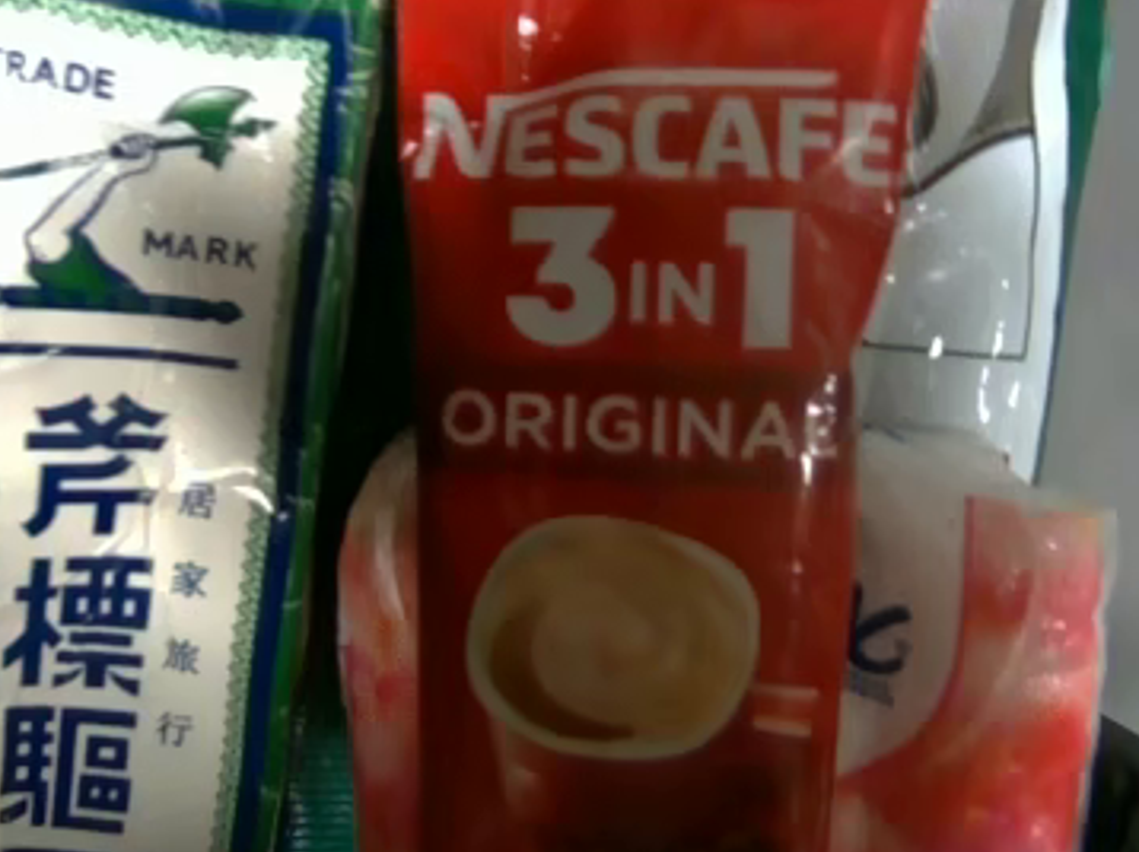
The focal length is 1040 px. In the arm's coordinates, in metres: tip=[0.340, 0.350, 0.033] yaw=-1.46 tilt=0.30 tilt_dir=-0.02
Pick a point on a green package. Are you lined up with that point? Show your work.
Green package: at (132, 77)
Where the gripper would land: (447, 746)
Gap right in the picture ≈ -0.021 m
Gap up in the picture ≈ 0.056 m
Picture right, in the arm's axes = (cos(yaw), sin(yaw)) = (cos(-1.46), sin(-1.46)) = (0.111, -0.994)
Picture up, in the arm's axes = (-sin(yaw), cos(yaw)) = (0.994, 0.111)
Move = gap right × picture right + gap up × picture up = -0.021 × (0.111, -0.994) + 0.056 × (0.994, 0.111) = (0.053, 0.027) m
Target = tip + move = (0.340, 0.350) + (0.053, 0.027) = (0.393, 0.377) m
Length of the move = √(0.053² + 0.027²) = 0.059 m
Lined up (within 0.02 m)? 0.059 ≥ 0.02, so no
